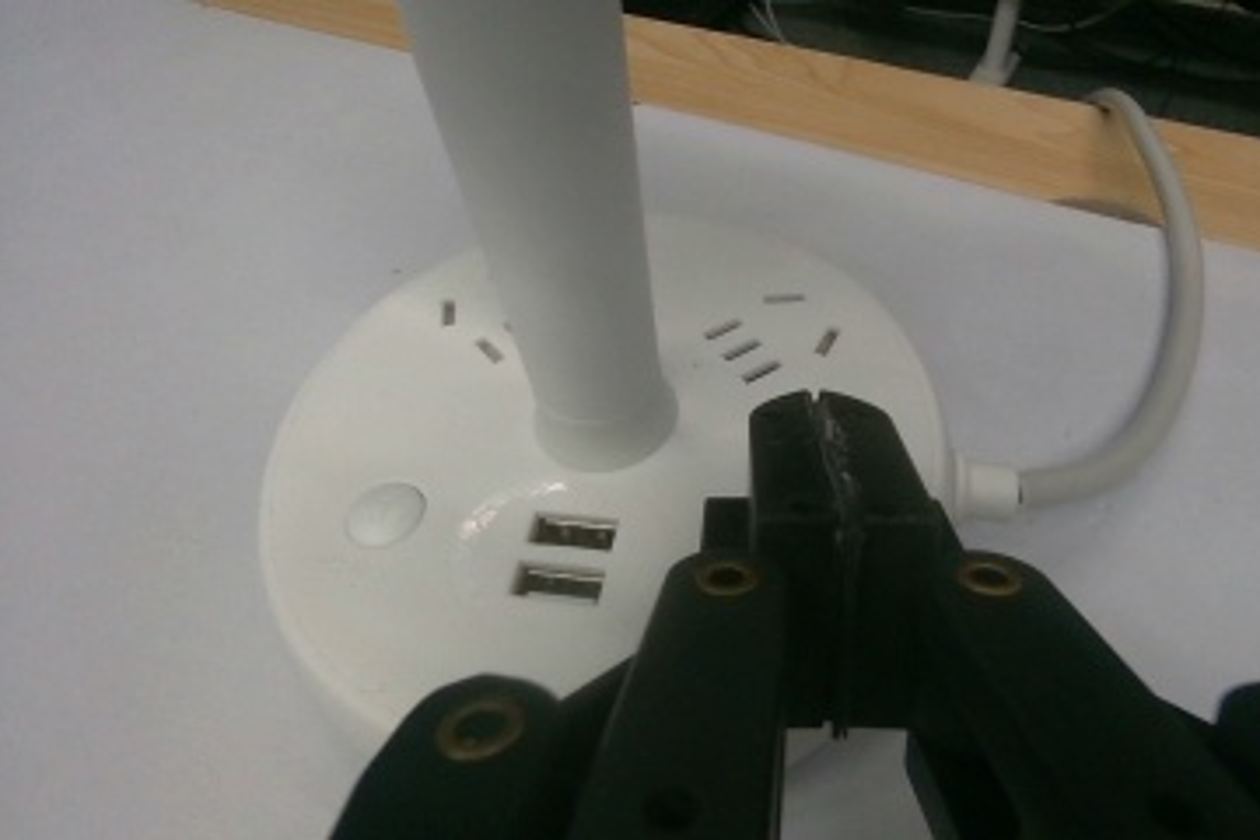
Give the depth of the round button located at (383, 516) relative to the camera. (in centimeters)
12.0 centimeters
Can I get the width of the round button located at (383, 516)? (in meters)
0.011 meters
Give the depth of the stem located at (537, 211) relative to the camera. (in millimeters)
88 millimeters
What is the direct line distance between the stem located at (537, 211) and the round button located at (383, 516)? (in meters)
0.060 meters
